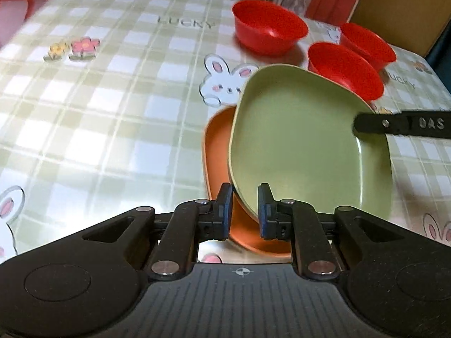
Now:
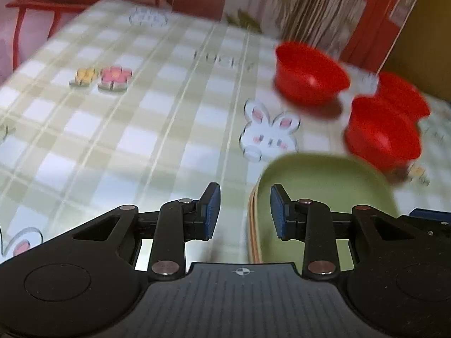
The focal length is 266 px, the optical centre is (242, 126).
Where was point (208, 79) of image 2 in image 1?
[171, 40]
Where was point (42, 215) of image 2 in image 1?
[23, 174]
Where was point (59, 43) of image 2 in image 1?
[33, 25]
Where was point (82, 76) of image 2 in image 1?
[55, 50]
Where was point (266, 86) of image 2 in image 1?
[226, 41]
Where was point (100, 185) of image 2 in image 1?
[73, 140]
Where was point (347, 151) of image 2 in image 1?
hidden
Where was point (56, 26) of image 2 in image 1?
[30, 13]
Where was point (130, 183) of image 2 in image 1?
[99, 135]
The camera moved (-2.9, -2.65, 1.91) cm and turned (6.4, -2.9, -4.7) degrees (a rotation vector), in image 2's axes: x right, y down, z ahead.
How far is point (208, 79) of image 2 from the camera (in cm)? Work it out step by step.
In image 1: (171, 40)
Lens distortion: too large to triangulate
Estimated depth ≈ 35.3 cm
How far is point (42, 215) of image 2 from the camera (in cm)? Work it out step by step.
In image 1: (23, 174)
Lens distortion: too large to triangulate
Estimated depth ≈ 16.8 cm
